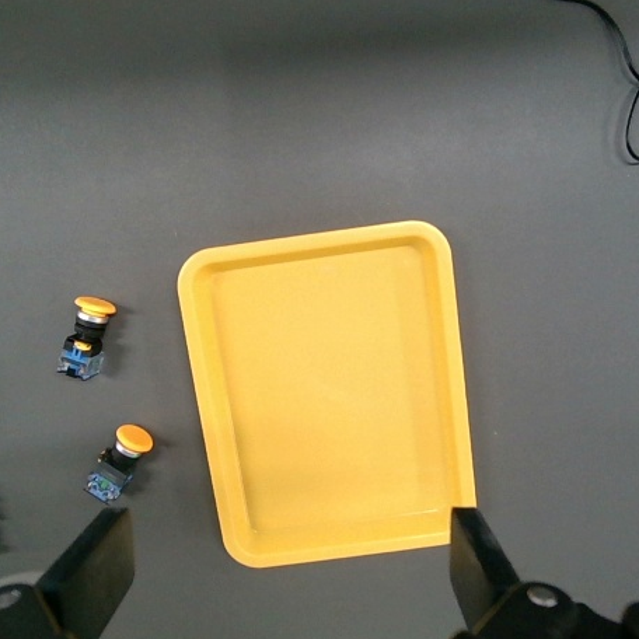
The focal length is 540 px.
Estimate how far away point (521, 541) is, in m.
0.590
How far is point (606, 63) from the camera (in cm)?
52.0
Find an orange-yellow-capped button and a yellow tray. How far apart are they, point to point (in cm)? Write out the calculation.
Orange-yellow-capped button: at (133, 437), depth ≈ 55.7 cm
Yellow tray: at (323, 334), depth ≈ 55.7 cm
Difference across the image ≈ 22.2 cm
Depth difference = 55.7 - 55.7 = 0.0 cm
Distance = √(difference across the image² + depth difference²) = √(22.2² + 0.0²) = 22.2 cm
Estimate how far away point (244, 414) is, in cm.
57.0
